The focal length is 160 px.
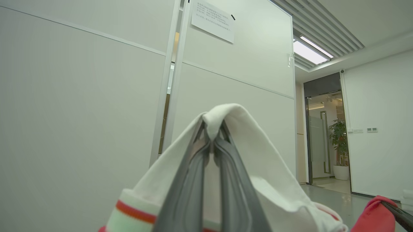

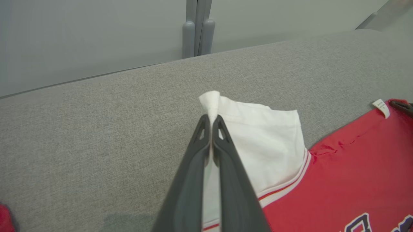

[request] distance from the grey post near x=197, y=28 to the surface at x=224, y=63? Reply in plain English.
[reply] I get 302mm.
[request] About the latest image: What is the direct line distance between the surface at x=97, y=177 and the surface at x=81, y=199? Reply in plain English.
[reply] Roughly 22mm.
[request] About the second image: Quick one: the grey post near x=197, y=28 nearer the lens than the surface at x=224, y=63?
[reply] Nope.
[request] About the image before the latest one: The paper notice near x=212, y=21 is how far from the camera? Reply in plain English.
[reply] Roughly 918mm from the viewpoint.
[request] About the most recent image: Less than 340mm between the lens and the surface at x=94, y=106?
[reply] Yep.
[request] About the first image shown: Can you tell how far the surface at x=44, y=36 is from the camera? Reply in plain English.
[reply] Roughly 538mm from the viewpoint.
